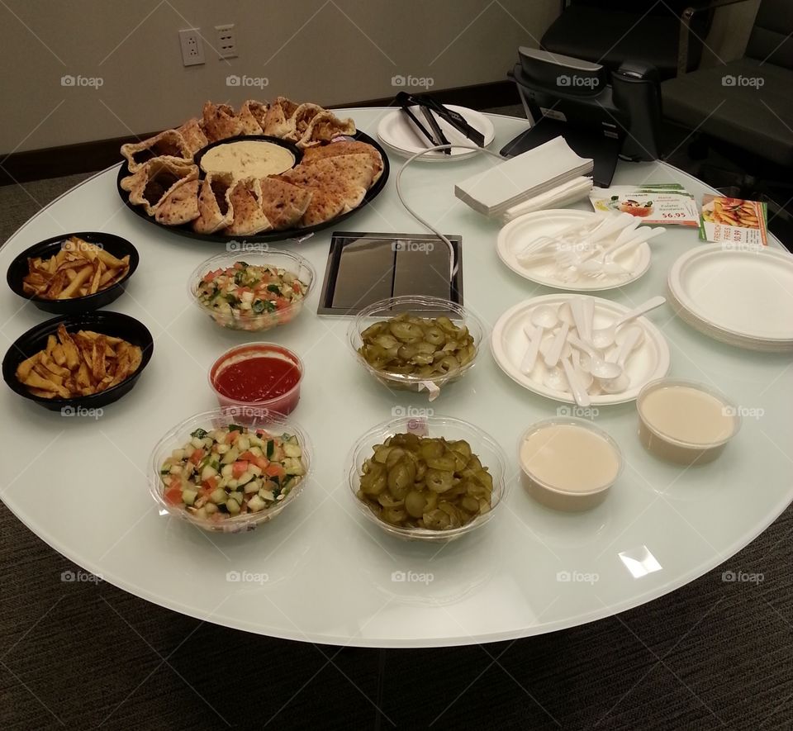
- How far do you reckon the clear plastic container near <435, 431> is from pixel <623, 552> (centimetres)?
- 25.9 cm
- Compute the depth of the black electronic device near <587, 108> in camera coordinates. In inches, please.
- 66.2 in
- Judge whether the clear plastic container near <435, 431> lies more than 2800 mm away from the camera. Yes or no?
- No
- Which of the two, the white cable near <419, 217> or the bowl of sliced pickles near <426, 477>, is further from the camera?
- The white cable
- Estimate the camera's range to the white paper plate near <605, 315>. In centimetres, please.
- 141.5 cm
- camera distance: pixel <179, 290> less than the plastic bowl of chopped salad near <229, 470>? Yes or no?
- No
